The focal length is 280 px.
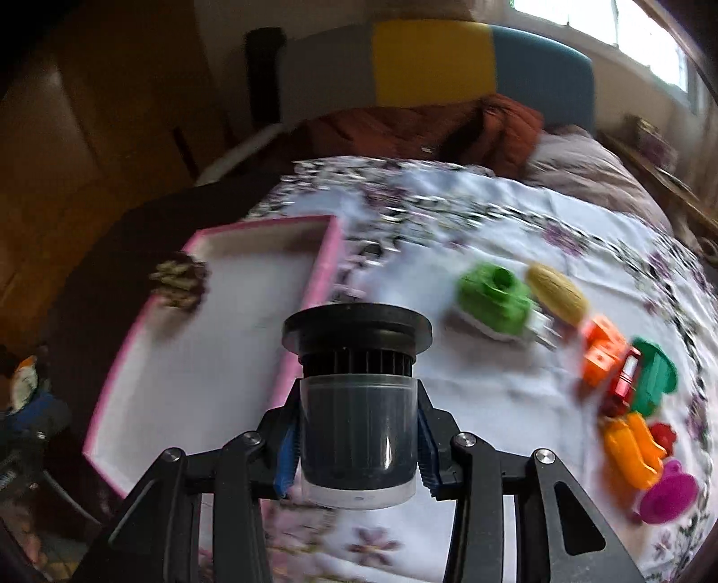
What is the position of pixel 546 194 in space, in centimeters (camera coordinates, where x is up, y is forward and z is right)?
(17.9, 31.2, 28.2)

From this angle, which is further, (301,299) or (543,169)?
(543,169)

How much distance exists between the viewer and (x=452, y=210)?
30.0cm

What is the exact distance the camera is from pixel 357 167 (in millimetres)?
386

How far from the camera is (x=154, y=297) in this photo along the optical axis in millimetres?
241

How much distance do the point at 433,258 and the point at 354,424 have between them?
207mm

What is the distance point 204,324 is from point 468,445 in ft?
0.824

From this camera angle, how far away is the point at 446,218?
0.290 meters

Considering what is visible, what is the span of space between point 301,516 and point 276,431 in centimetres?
10.1

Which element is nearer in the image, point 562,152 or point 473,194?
point 473,194

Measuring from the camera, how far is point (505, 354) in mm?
187

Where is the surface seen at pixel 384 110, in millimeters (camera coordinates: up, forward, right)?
(592, 642, 80)

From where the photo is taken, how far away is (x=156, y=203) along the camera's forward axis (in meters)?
0.528

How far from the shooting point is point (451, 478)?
0.063 meters

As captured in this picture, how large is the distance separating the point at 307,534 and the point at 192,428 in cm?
12.1

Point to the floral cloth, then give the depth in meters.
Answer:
(516, 215), 0.289 meters

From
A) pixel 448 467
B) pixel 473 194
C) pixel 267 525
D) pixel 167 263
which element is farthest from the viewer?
pixel 473 194

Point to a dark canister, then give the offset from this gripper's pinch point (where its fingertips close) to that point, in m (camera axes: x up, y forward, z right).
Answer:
[357,404], offset (0.010, -0.050, -0.001)

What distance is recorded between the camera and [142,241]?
0.403 m
